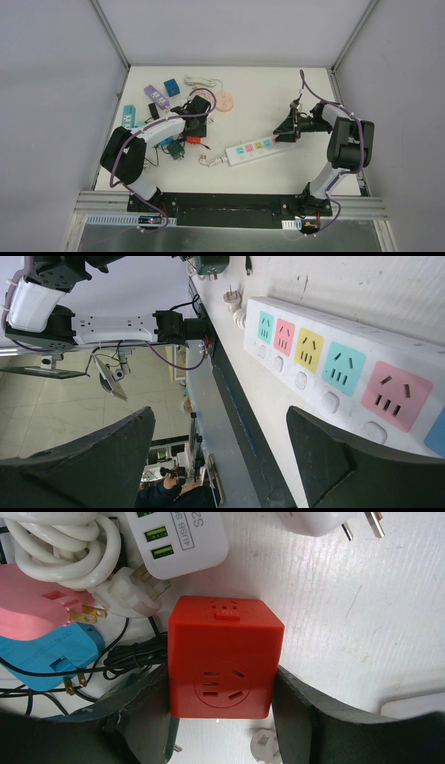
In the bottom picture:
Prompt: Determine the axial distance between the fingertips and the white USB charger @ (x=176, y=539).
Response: 1.4in

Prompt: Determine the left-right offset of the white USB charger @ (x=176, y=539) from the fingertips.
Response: left: 1.0in

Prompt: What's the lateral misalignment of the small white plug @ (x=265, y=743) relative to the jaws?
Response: right: 1.5in

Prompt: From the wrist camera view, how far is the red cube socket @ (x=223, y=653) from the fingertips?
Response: 1.5in

